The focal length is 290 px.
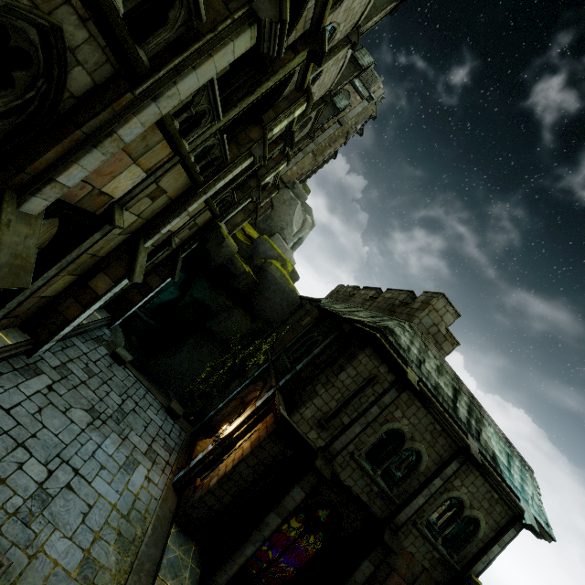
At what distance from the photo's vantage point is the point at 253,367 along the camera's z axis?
18.3m

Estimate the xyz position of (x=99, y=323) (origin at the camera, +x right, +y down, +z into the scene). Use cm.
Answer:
(-993, 157, 1503)

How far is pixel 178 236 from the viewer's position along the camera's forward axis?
1514cm

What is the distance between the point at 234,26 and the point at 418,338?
1114 centimetres

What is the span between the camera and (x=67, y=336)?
12.5 m

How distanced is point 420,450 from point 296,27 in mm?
14204

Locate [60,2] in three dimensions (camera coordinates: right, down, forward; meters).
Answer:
(-2.78, -3.48, 3.51)

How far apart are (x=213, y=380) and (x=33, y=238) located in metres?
15.6

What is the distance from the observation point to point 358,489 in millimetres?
10562

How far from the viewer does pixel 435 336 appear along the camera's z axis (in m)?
12.4

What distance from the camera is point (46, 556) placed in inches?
268

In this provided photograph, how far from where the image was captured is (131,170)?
290 inches

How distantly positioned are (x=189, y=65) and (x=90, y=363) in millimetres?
12764

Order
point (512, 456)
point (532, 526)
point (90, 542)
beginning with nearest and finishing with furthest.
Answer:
point (90, 542) < point (532, 526) < point (512, 456)

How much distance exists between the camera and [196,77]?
17.8 ft

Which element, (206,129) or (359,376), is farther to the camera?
(359,376)

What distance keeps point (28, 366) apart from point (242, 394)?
8809 millimetres

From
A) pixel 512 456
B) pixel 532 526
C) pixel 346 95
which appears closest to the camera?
pixel 532 526

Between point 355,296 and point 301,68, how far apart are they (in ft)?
44.7

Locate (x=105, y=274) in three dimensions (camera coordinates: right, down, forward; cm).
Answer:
(-679, -65, 1062)

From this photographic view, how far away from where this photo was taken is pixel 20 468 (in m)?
7.68

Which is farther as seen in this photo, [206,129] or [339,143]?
[339,143]
